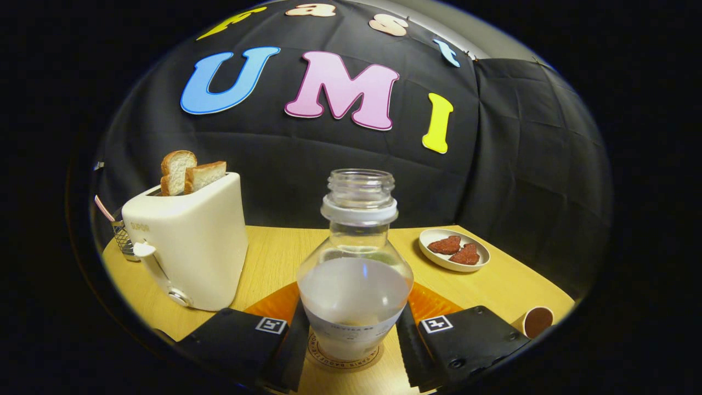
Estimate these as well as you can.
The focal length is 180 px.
1. I'd like to know how much farther the spot at pixel <476, 188> is than the spot at pixel <352, 304> from where the camera is.
[a] 0.168 m [b] 0.362 m [c] 0.779 m
c
2. Depth reading at the spot at pixel <263, 184>?
[a] 0.449 m [b] 0.736 m
a
3. Order the spot at pixel <291, 170> and the spot at pixel <449, 96> by distance to the camera: which is closest?
[a] the spot at pixel <449, 96> [b] the spot at pixel <291, 170>
b
4. How far away from the viewer does the spot at pixel <399, 123> sit?
[a] 0.562 m [b] 0.939 m
a
